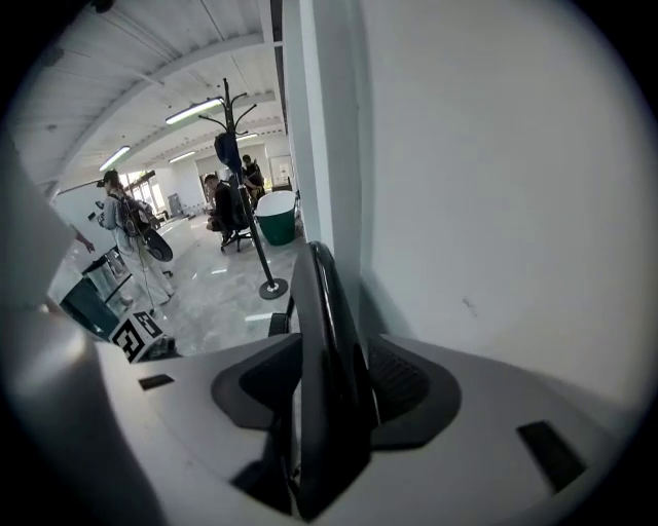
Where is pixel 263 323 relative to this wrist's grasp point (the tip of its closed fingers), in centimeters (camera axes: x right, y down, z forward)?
(-52.6, 46.6, 106.4)

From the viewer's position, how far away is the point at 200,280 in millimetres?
1716

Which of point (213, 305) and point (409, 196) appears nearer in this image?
point (409, 196)

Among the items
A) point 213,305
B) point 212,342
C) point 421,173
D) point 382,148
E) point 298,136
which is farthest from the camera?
point 213,305

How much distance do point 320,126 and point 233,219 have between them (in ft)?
8.417

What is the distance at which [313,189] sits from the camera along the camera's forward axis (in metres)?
0.942

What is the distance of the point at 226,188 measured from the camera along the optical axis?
2.002 metres

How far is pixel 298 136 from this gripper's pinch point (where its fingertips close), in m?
1.032

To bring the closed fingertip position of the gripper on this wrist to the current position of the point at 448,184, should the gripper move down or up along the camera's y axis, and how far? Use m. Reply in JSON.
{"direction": "up", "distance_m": 0.089}

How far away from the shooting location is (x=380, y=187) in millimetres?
118

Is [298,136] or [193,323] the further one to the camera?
[193,323]

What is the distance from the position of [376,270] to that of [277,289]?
4.815ft

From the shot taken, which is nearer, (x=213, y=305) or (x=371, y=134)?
(x=371, y=134)

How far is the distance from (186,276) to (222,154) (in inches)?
77.29

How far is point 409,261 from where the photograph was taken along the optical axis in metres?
0.103

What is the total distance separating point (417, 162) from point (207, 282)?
7.579 ft

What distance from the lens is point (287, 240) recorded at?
7.862ft

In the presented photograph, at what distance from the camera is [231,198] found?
2.072m

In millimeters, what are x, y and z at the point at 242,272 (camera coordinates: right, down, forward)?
(-1089, 162, 1806)

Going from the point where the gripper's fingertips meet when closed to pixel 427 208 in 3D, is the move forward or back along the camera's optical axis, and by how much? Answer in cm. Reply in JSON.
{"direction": "back", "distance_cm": 3.0}

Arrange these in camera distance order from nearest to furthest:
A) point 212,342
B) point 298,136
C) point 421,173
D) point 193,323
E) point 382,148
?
point 421,173
point 382,148
point 298,136
point 212,342
point 193,323

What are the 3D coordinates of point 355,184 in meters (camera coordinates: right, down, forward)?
(0.027, -0.078, 0.150)

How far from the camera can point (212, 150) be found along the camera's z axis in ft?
12.516

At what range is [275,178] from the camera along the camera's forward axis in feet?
12.971

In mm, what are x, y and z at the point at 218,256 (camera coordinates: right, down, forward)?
(-1815, -59, 2251)

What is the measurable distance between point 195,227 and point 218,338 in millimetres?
4699

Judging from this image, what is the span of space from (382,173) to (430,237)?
66mm
